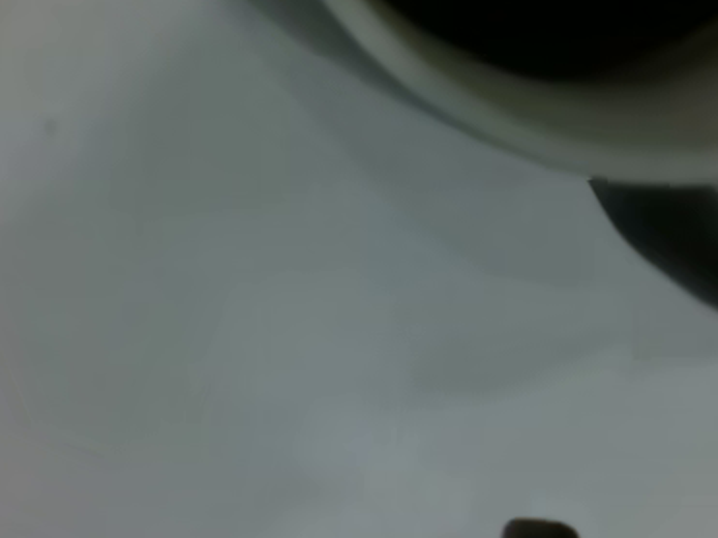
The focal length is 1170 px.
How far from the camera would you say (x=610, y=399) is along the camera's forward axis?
230 millimetres

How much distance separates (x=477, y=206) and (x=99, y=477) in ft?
0.273

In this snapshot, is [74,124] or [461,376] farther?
[461,376]

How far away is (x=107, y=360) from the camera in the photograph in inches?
7.96

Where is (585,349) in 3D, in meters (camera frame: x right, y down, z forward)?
(0.043, 0.015, 0.223)

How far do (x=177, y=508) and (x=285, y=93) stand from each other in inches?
3.19

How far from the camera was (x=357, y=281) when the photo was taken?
8.14 inches

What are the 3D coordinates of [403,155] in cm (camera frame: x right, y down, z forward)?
(0.8, -1.9, 19.9)

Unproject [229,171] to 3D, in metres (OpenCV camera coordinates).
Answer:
(-0.021, -0.016, 0.193)

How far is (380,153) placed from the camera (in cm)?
19.8

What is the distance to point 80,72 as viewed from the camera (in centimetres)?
18.1

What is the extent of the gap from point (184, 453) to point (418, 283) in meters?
0.053

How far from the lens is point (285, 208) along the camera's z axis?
0.649ft

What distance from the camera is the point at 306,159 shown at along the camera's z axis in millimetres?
195

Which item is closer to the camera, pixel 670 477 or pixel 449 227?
pixel 449 227

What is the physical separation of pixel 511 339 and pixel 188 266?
2.45 inches

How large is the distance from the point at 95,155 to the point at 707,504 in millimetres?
145

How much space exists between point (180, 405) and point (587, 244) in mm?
79

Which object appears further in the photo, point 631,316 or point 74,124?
point 631,316

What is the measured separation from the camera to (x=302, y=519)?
0.225 metres

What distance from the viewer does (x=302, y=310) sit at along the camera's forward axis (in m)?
0.207
